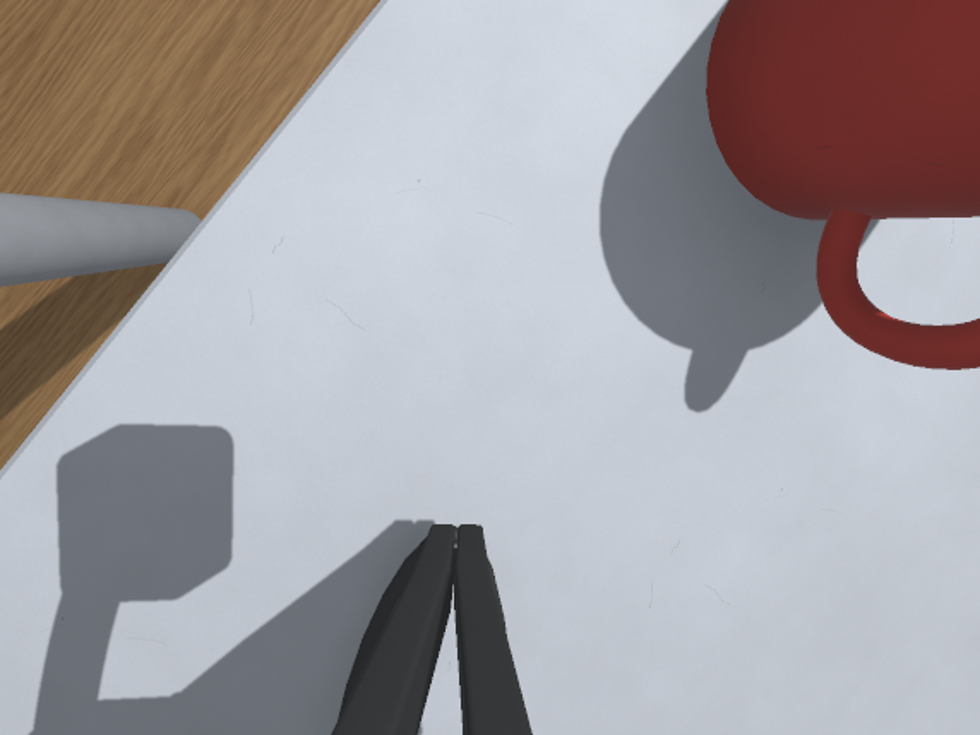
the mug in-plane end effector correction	right 0.091 m, up 0.113 m
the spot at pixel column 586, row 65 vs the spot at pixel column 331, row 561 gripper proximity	the spot at pixel column 331, row 561
